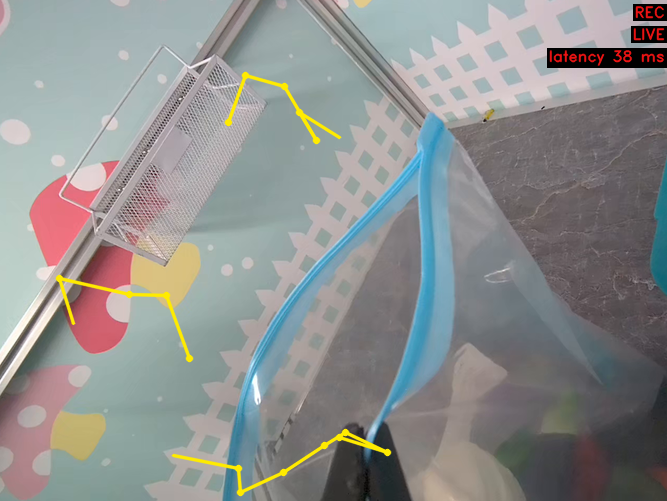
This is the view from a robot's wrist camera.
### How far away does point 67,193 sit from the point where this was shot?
55.5 cm.

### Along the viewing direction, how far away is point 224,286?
66.5 cm.

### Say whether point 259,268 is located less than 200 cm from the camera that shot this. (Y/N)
Y.

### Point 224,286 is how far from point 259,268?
6.8 cm.

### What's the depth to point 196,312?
65.0 cm.

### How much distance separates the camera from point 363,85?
72.5 cm.

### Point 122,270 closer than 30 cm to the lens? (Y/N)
N.

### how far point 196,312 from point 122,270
13.1 cm.

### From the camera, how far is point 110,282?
59.3 cm.

